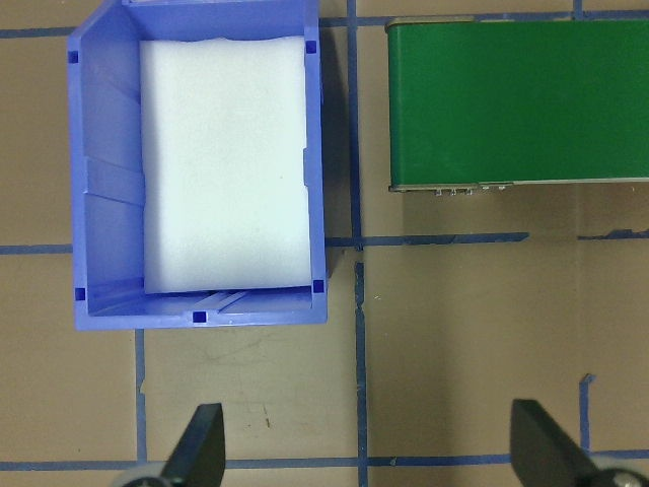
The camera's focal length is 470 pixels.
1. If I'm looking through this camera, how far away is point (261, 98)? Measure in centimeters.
Roughly 47.3 centimeters from the viewpoint.
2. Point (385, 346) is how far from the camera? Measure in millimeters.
510 millimeters or so.
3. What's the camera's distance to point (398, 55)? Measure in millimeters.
Point (398, 55) sits about 440 millimeters away.
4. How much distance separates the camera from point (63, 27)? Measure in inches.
That's 20.2 inches.
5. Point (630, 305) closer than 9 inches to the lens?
no
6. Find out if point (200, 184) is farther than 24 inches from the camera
no
